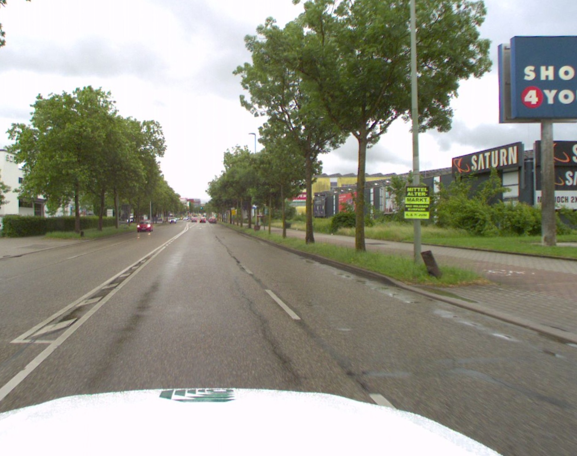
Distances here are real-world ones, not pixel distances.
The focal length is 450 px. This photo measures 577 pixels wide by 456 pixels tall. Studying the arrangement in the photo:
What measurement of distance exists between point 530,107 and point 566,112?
1351mm

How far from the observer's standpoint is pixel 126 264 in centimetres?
1398

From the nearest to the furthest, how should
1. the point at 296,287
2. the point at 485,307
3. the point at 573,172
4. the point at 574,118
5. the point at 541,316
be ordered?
1. the point at 541,316
2. the point at 485,307
3. the point at 296,287
4. the point at 574,118
5. the point at 573,172

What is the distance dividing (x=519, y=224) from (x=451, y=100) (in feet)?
49.9

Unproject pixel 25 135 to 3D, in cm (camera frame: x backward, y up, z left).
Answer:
(-3276, 736, 2132)

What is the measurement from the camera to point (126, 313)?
6.89m

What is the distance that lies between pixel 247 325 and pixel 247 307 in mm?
1182

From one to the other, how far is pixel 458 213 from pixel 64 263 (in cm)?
2300

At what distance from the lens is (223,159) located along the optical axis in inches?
2467

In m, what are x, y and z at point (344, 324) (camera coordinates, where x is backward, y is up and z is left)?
(-7.01, -1.40, -0.72)

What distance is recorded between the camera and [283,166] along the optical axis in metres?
30.1

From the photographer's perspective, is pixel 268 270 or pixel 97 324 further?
pixel 268 270

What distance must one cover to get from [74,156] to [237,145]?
3021 centimetres

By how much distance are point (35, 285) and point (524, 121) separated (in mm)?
18628

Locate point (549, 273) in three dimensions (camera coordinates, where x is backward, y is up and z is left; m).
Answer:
(-12.66, -1.07, -6.05)

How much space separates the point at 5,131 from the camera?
32571 millimetres

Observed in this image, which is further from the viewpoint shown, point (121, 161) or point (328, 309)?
point (121, 161)

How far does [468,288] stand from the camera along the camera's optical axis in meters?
10.7

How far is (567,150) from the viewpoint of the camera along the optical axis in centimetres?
3501

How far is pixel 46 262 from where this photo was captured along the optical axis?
50.0 feet

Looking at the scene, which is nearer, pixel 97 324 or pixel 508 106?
pixel 97 324

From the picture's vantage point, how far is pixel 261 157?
100.0 feet

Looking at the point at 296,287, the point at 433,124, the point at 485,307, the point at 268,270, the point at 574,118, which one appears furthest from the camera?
the point at 574,118
